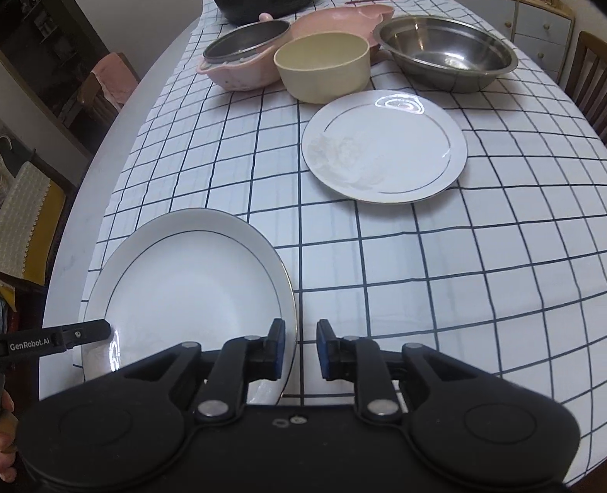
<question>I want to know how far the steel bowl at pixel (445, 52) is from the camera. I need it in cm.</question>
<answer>About 31.2 cm from the camera.</answer>
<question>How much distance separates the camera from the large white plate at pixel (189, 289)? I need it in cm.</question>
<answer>Looks like 20.1 cm.</answer>
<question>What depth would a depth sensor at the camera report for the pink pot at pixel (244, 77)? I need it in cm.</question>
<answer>It's 30.0 cm away.</answer>
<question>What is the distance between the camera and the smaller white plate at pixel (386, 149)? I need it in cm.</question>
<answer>The smaller white plate at pixel (386, 149) sits about 25.0 cm away.</answer>
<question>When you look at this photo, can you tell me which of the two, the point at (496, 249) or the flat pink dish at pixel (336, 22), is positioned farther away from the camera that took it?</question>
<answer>Farther: the flat pink dish at pixel (336, 22)</answer>
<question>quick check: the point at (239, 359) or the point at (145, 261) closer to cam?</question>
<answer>It looks like the point at (239, 359) is nearer.</answer>
